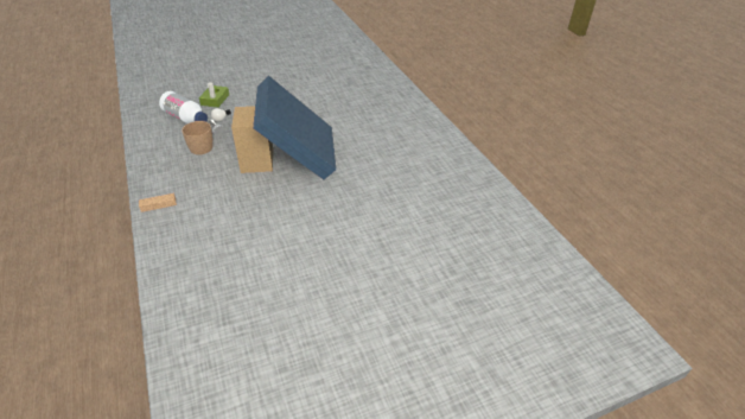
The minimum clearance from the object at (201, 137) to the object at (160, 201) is 144 mm.
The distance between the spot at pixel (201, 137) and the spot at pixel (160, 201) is 180 mm.
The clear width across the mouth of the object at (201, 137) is 57 mm.
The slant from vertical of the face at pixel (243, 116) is 90 deg.
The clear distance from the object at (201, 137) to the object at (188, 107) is 41 mm.
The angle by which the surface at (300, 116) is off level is 47 deg.
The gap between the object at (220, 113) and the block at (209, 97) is 45 mm.
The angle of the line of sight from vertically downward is 48 deg.
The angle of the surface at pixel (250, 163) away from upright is 0 deg.
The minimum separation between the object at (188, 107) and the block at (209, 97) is 34 mm.
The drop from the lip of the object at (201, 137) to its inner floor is 48 mm.
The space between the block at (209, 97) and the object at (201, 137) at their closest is 144 mm.
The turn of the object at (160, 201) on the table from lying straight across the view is 19 deg.
